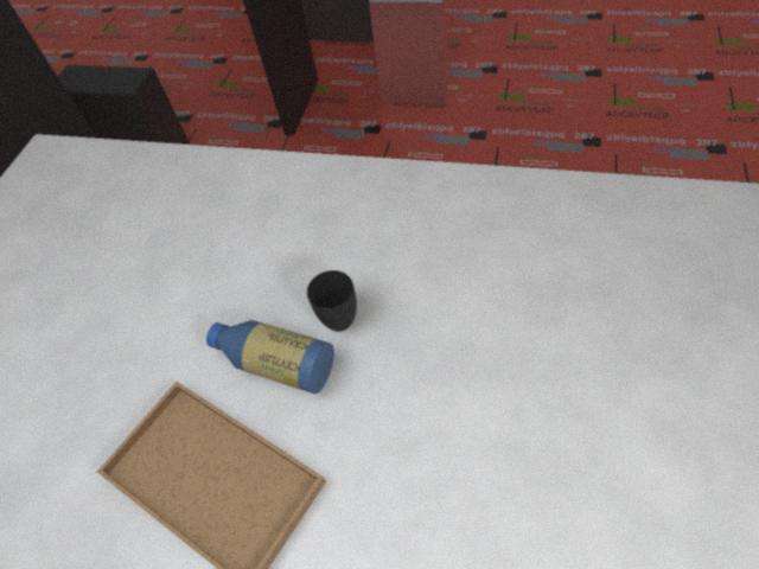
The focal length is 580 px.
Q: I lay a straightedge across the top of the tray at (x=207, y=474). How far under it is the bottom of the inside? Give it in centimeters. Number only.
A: 1.3
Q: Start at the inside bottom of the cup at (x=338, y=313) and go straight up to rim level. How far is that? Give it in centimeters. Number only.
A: 6.3
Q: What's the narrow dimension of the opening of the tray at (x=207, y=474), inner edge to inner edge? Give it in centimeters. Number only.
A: 11.2
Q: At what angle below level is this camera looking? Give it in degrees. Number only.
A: 54
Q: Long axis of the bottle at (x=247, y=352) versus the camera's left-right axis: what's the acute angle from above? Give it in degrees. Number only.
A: 21
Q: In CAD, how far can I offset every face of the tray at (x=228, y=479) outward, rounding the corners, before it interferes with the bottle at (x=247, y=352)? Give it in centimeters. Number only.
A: 4.6
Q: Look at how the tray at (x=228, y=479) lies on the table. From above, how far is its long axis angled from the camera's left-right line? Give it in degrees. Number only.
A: 33
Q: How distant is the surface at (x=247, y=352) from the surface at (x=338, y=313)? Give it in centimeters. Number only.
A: 10.8
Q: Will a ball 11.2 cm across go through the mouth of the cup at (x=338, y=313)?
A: no
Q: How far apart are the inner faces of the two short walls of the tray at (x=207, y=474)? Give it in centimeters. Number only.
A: 20.2
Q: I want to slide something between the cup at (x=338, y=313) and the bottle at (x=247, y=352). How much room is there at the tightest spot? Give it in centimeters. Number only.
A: 2.3
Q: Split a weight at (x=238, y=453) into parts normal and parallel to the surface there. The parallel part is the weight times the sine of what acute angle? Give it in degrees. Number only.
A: 0
